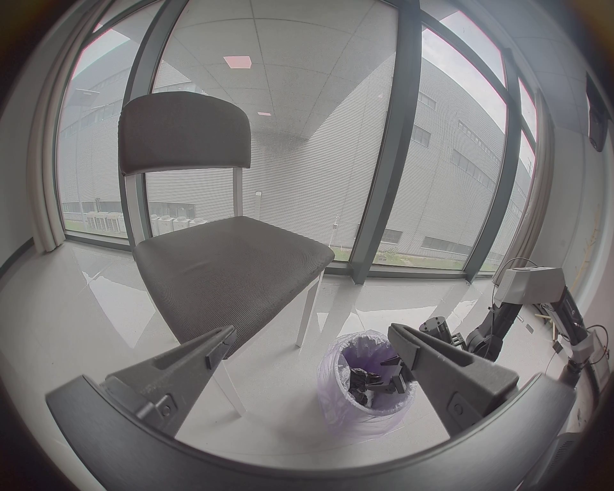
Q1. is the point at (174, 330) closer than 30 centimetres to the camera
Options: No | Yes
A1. Yes

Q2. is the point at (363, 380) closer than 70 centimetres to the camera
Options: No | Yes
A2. Yes

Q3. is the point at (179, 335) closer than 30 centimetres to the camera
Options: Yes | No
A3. Yes

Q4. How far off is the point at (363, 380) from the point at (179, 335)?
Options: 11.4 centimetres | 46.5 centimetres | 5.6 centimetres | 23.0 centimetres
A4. 46.5 centimetres

